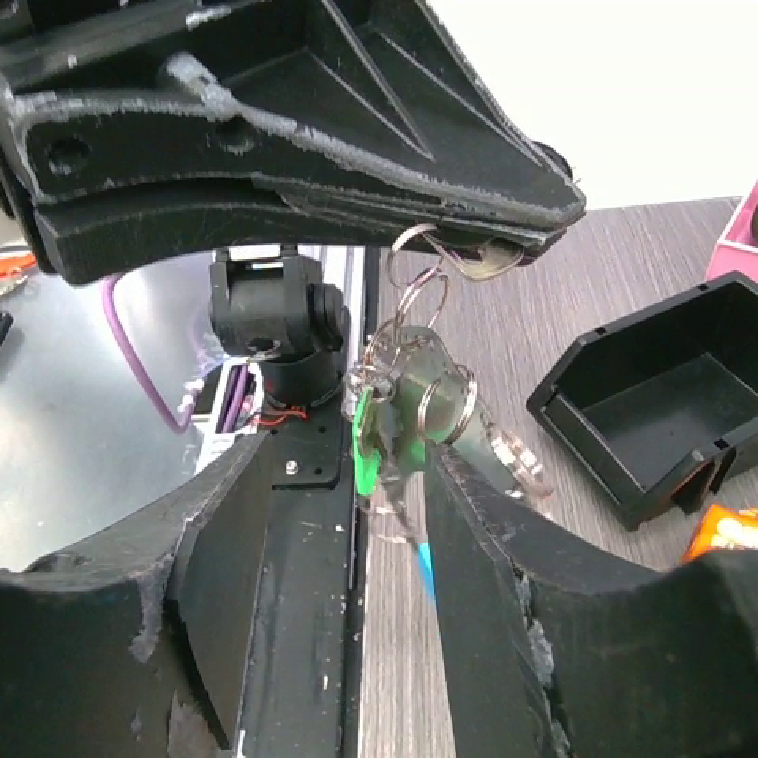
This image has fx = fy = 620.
If I flick the orange packet at 724,529 sideways toward whichever left-or-right border of the image is closest, does it go left or right?
Answer:
right
Hooking the orange packet at 724,529 and towing it leftward across the picture would take it which way, away from the centre or toward the centre?
Answer:
toward the centre
If the black bin at 712,382 must leave the photo by the nearest side, which way does it travel, left or right?
Answer:
right
Would the black bin at 712,382 appear on the right or left if this photo were shown mirrored?
Answer:
left
